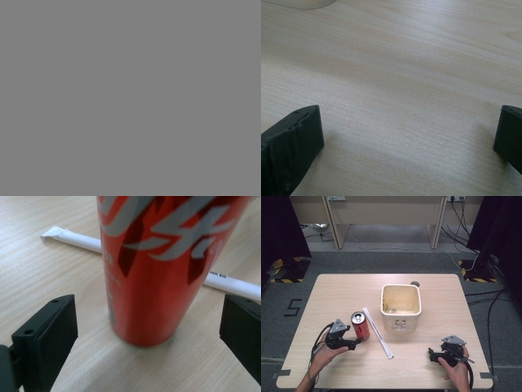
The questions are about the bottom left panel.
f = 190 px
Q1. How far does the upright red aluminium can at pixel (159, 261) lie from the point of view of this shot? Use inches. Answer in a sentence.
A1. The upright red aluminium can at pixel (159, 261) appears at a camera distance of 3.2 in.

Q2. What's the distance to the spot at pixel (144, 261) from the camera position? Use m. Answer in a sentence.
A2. The camera is separated from the spot at pixel (144, 261) by 0.083 m.

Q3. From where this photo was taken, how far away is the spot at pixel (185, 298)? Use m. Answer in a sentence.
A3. In this image, the depth of the spot at pixel (185, 298) is roughly 0.106 m.

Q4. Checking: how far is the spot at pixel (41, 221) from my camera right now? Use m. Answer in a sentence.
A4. The spot at pixel (41, 221) has a depth from the camera of 0.227 m.

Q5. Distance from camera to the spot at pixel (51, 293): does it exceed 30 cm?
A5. no

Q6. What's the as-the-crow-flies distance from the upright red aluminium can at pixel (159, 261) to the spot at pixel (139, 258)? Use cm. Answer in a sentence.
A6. The 3D distance between the upright red aluminium can at pixel (159, 261) and the spot at pixel (139, 258) comes to 0.9 cm.

